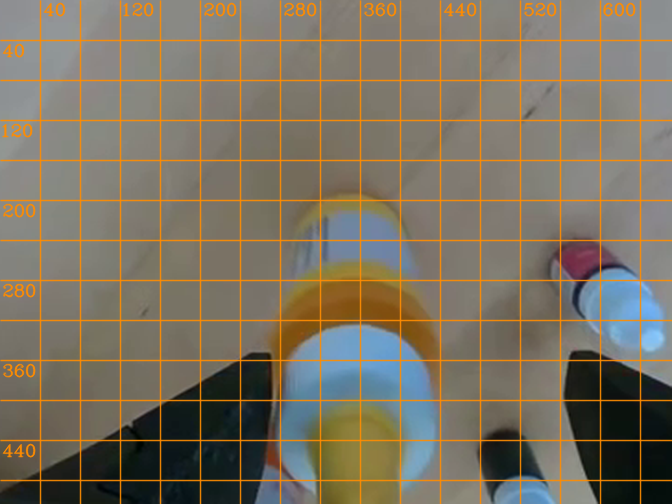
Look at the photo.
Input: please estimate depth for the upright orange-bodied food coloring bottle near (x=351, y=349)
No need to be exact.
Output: Close to 9 centimeters.
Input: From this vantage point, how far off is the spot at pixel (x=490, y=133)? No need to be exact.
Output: About 18 centimeters.
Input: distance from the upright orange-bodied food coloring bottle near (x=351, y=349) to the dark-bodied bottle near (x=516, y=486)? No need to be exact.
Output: Roughly 12 centimeters.
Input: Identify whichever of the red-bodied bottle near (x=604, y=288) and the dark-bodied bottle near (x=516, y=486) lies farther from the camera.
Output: The dark-bodied bottle is farther.
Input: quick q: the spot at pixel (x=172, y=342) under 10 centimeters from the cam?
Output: no
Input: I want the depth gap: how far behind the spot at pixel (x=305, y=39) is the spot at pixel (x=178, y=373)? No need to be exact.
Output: 3 centimeters.
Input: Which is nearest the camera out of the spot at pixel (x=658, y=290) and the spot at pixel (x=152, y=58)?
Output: The spot at pixel (x=152, y=58), it seems.
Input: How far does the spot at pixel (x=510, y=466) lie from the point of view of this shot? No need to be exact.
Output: Depth: 19 centimeters.
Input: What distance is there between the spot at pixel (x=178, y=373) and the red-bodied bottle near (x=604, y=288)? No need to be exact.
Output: Around 13 centimeters, point to point.
